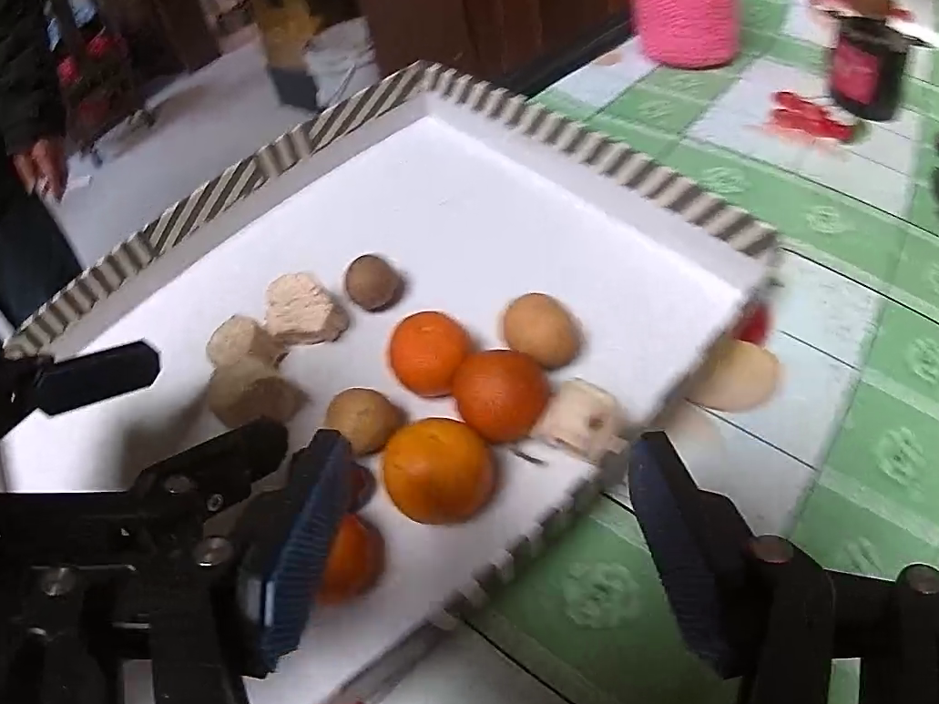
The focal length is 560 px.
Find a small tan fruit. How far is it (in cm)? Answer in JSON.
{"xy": [359, 414], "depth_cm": 17.9}
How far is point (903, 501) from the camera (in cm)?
14.4
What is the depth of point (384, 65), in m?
1.611
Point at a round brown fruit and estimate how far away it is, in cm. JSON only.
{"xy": [535, 323], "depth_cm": 19.2}
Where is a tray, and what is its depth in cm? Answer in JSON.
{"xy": [474, 188], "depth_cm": 27.7}
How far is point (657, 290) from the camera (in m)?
0.221
